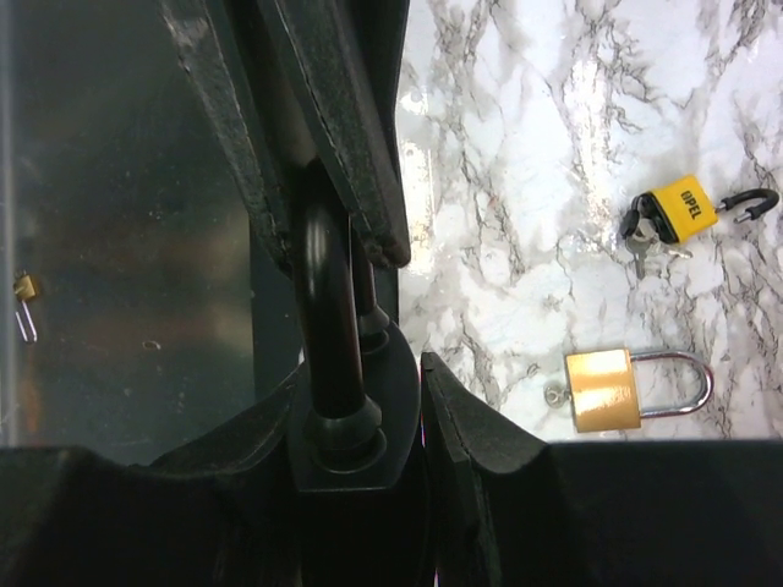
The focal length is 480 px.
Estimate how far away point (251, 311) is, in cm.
51.1
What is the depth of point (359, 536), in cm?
8.6
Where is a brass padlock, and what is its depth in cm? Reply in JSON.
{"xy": [602, 382], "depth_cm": 39.9}
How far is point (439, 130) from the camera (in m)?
0.454
